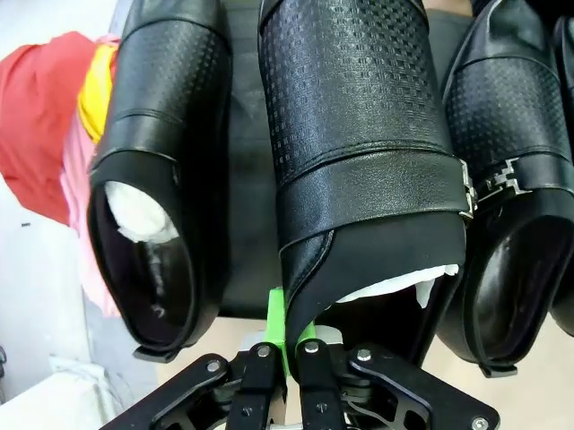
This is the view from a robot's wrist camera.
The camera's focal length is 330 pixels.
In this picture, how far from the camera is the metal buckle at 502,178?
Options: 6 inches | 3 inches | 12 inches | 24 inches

6 inches

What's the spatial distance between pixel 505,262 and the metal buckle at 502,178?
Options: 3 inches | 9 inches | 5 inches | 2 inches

3 inches

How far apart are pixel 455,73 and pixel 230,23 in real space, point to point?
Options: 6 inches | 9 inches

6 inches

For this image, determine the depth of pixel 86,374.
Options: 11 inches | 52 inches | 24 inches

52 inches

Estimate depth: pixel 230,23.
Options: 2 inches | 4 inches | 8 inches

8 inches

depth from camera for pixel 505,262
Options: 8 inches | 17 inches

8 inches

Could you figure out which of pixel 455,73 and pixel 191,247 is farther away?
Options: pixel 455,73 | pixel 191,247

pixel 455,73

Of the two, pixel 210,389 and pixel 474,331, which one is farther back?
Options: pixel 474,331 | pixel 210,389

pixel 474,331

